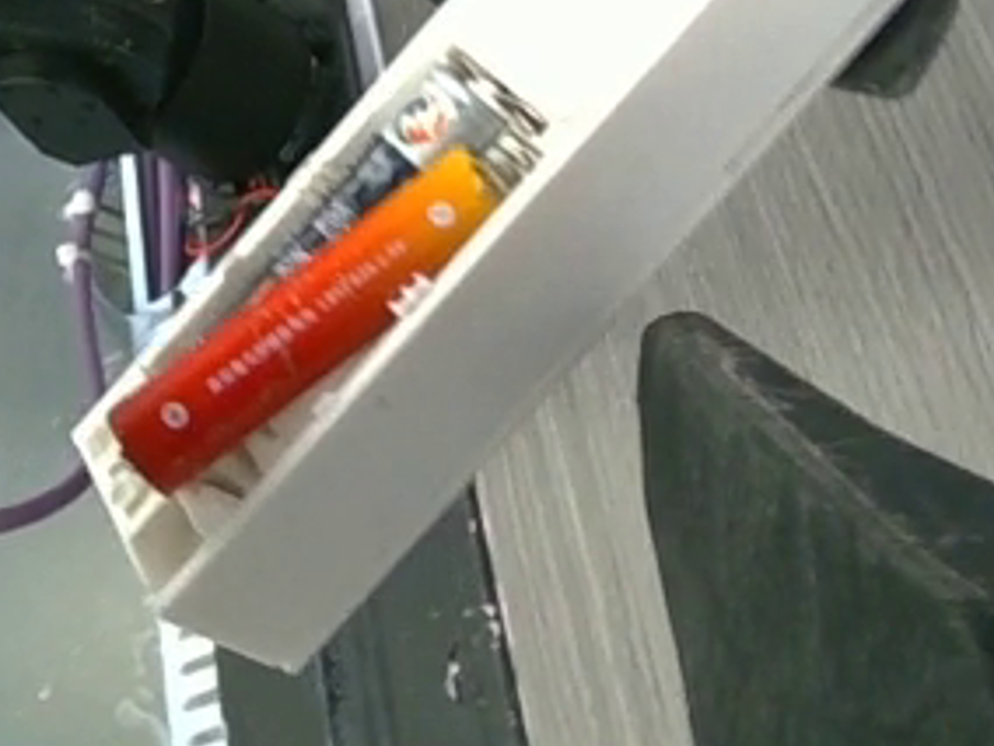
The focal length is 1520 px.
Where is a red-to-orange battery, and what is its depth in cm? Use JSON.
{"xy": [323, 309], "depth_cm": 14.1}
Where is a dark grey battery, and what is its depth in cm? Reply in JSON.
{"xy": [456, 113], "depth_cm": 14.9}
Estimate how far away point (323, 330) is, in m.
0.141
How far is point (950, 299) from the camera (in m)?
0.352
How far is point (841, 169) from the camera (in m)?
0.381
